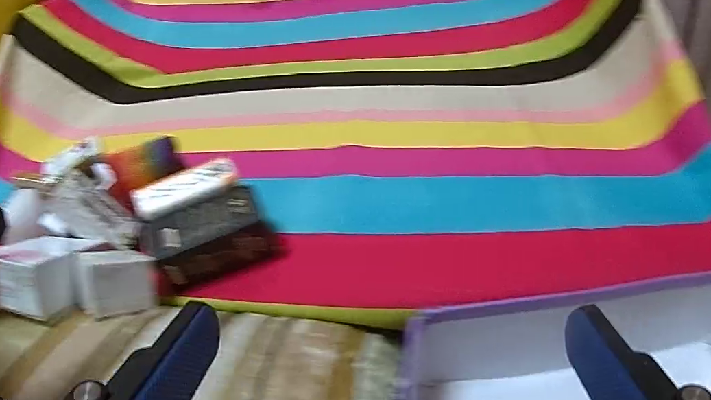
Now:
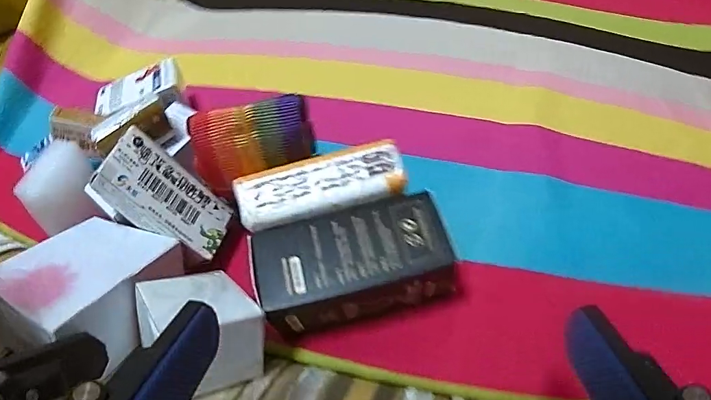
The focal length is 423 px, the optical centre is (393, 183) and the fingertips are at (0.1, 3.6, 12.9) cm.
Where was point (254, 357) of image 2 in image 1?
[146, 294]
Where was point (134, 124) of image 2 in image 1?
[72, 171]
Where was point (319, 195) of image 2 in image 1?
[184, 192]
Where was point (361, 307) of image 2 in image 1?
[215, 259]
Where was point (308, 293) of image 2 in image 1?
[178, 247]
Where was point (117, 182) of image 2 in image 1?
[63, 201]
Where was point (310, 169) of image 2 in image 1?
[177, 177]
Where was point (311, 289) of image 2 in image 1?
[179, 244]
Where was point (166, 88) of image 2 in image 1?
[92, 155]
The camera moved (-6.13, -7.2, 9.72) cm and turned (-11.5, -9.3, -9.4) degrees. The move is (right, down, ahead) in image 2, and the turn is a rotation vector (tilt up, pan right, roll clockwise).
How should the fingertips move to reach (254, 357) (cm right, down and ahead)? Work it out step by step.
Match in image 1: (146, 294)
Lens distortion: noticeable, but triangulation still works here
With the camera's turn undone = (146, 294) rotated by (11.5, 9.3, 9.4) degrees = (228, 170)
Disparity in y = 170 − 357 = -187 px
Pixels from centre = 170 − 183 = -13 px
Depth = (focal length × move down − pixels from centre × move ahead) ÷ disparity = (423 × (-7.2) − (-13) × 9.72) ÷ (-187) = (-3045.6 − (-126.36)) ÷ (-187) = -2919.24 ÷ (-187) = 15.6 cm
Right of the camera ≈ -5.7 cm
Down from the camera ≈ 7.1 cm
Offset = (right, down, depth) − fingertips = (-5.7, 7.1, 15.6) − (0.1, 3.6, 12.9) = (-5.8, 3.5, 2.7) cm
If I closed now, would that point be between the fingertips? no
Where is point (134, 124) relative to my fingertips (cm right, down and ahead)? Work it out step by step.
Match in image 1: (72, 171)
Lens distortion: too large to triangulate
Depth by eye ≈ 19.5 cm
Right of the camera ≈ -14.0 cm
Down from the camera ≈ -3.1 cm
Offset = (right, down, depth) − fingertips = (-14.0, -3.1, 19.5) − (0.1, 3.6, 12.9) = (-14.1, -6.7, 6.6) cm
If I closed now, would that point be between the fingertips? no
